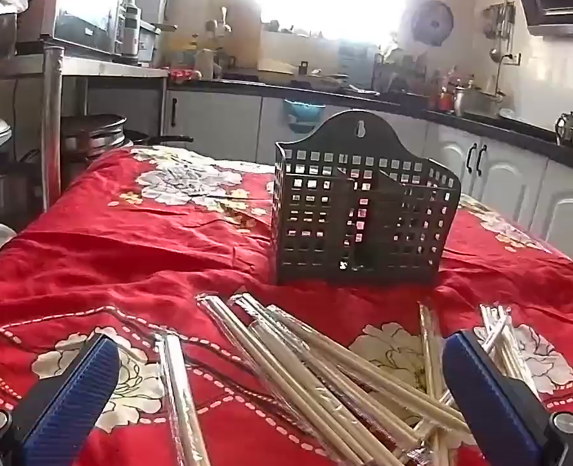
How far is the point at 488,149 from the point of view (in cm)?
139.8

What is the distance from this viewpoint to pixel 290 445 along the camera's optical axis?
0.195m

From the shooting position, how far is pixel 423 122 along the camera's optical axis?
5.990 ft

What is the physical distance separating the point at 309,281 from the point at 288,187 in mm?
93

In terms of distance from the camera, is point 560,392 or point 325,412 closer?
point 325,412

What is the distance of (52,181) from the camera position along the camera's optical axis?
1.710ft

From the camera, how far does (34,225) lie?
41.6 cm

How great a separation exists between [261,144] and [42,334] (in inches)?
62.06

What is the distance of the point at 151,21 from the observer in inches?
66.00

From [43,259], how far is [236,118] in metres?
1.450

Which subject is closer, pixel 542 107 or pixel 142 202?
pixel 142 202

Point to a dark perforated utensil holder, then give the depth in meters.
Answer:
(362,214), 0.374 meters

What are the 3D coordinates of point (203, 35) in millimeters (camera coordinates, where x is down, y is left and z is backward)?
(-1056, 440, -1910)

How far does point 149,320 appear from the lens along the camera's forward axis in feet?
0.936

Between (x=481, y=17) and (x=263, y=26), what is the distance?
140.8 centimetres

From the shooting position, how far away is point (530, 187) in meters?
1.162

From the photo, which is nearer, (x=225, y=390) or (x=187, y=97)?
(x=225, y=390)

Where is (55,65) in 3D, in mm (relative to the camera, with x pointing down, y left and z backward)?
(-240, 328, -462)
